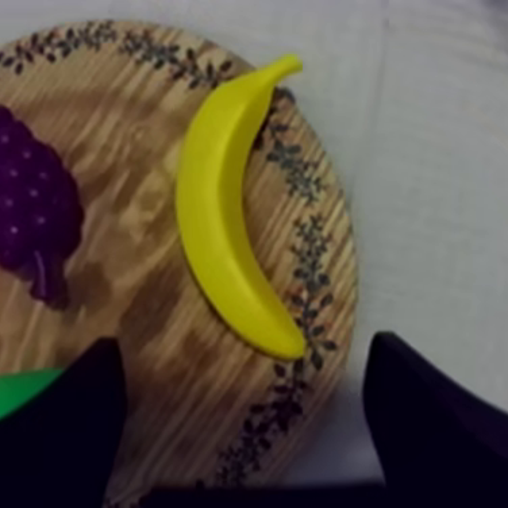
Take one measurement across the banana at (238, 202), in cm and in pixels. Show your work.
Physical size ≈ 13.9 cm
Endpoints: (237, 77), (241, 337)
Size in the image = √((241 - 237)² + (337 - 77)²) = 260 px
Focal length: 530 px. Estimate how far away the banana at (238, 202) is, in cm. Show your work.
Depth = focal length × physical size / size in the image = 530 × 13.9 / 260 = 28.3 cm
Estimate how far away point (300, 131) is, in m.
0.295
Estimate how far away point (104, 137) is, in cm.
31.5
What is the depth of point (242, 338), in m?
0.272
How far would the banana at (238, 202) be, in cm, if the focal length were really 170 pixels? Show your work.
Depth = focal length × physical size / size in the image = 170 × 13.9 / 260 = 9.1 cm
